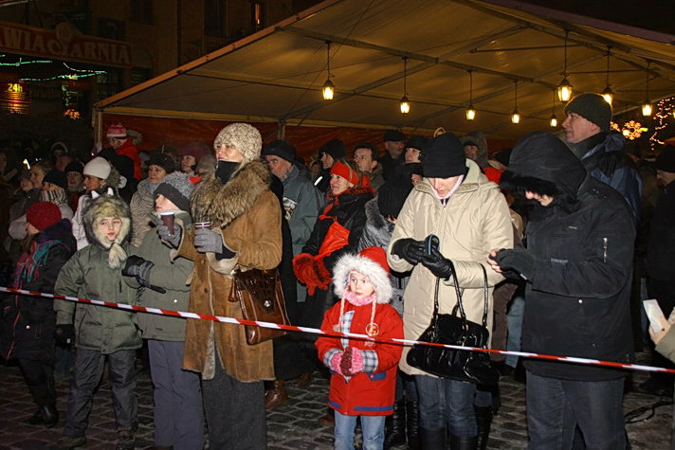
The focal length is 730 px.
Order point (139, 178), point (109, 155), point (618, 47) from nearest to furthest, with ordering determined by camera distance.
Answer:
point (109, 155) → point (139, 178) → point (618, 47)

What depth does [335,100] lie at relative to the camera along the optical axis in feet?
53.9

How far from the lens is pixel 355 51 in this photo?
529 inches

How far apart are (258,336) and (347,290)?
0.66 m

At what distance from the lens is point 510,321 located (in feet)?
22.4

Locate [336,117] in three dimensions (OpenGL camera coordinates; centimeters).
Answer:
(-4, 261, -1788)

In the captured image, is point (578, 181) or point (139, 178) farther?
point (139, 178)

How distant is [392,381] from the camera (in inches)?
188

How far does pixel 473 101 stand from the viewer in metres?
19.0

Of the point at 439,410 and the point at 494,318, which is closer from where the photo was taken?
the point at 439,410

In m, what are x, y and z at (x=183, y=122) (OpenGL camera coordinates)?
(-3.14, 2.09, -14.92)

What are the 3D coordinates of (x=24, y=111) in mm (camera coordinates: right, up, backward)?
(-9275, 3368, -21557)

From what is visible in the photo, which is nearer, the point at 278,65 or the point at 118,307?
the point at 118,307

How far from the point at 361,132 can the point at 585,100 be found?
1464 centimetres

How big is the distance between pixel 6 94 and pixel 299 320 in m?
17.7

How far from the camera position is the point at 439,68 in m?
15.8

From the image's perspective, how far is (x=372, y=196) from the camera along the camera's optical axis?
645 cm

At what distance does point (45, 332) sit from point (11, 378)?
197 centimetres

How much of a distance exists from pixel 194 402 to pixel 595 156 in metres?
3.36

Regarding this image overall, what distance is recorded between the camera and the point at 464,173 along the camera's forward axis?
4.40 m

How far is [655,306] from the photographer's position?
11.1 ft

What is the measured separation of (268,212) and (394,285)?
1423 millimetres

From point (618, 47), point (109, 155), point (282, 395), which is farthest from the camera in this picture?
point (618, 47)
